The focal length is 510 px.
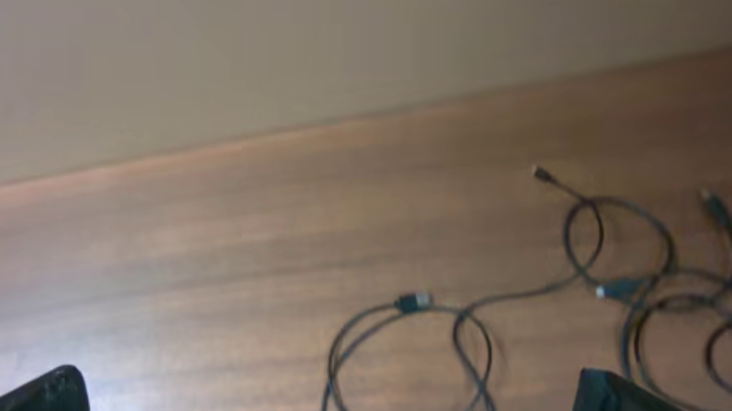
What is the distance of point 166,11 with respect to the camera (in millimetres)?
545

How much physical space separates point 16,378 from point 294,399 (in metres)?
0.312

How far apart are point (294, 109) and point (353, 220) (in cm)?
18.6

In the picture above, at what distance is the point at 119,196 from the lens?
670 millimetres

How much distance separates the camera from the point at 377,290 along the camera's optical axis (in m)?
0.524

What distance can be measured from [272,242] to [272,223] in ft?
0.092

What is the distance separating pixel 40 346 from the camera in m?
0.544

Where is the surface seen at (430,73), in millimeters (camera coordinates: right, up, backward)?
(80, 165, -648)

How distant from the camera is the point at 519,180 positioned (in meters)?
0.583

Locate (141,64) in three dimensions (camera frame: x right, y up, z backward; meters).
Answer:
(-0.266, 0.168, -0.591)

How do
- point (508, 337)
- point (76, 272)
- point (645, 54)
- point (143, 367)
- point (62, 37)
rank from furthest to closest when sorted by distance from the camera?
point (645, 54) → point (76, 272) → point (62, 37) → point (143, 367) → point (508, 337)

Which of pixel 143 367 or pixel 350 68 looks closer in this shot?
pixel 143 367

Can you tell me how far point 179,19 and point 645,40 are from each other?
55.4 centimetres

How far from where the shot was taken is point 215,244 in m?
0.593

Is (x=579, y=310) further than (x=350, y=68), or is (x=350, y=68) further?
(x=350, y=68)

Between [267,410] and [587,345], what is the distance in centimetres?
29.1

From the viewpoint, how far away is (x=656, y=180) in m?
0.555

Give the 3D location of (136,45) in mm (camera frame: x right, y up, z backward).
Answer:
(-263, 184, -572)

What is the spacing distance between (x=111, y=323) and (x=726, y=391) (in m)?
0.582

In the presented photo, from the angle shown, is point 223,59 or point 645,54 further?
point 645,54

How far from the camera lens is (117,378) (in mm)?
507

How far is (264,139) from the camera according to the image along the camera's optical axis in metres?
0.692

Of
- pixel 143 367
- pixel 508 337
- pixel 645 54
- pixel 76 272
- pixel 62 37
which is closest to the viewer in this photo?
pixel 508 337
